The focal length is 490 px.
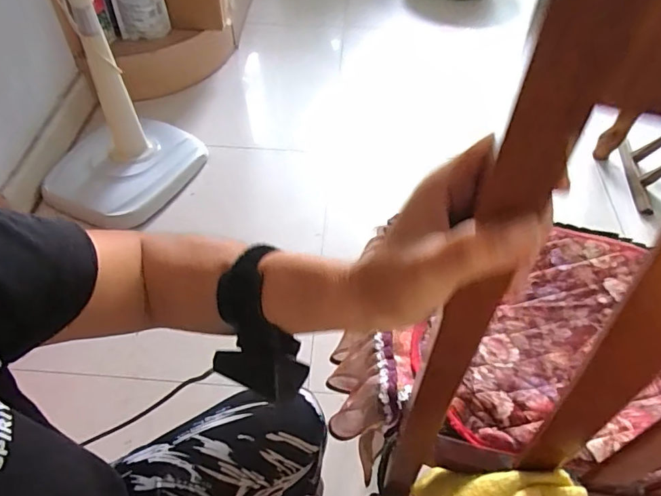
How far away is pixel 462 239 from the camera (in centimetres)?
21.2

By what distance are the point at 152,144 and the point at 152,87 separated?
0.310 meters

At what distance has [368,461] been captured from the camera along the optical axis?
57.5 cm

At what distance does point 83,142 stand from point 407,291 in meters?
1.302

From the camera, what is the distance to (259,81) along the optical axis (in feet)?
7.135

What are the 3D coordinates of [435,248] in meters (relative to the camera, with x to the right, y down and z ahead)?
(0.048, 0.001, 0.227)

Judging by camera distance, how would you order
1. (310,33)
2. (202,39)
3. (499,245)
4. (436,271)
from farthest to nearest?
(310,33) > (202,39) > (436,271) > (499,245)

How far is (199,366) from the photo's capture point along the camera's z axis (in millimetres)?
1036

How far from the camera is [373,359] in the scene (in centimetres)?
57.5

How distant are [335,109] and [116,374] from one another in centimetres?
157.4

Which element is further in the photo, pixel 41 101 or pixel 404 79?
pixel 404 79

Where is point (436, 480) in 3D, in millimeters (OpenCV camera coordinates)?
(96, 211, 423)

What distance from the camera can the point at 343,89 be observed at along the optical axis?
2211mm

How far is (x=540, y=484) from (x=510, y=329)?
25.2 centimetres

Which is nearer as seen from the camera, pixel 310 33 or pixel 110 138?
pixel 110 138

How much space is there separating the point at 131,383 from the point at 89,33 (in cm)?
75.7

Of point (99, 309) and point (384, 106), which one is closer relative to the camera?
point (99, 309)

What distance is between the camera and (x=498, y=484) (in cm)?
39.4

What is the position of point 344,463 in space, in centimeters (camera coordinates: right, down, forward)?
(2.6, 38.6, 83.6)

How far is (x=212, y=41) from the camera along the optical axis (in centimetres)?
158.3

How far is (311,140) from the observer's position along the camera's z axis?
2.260 meters

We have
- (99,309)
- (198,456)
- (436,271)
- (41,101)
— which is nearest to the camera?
(436,271)

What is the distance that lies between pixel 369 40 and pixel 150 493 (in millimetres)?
2022
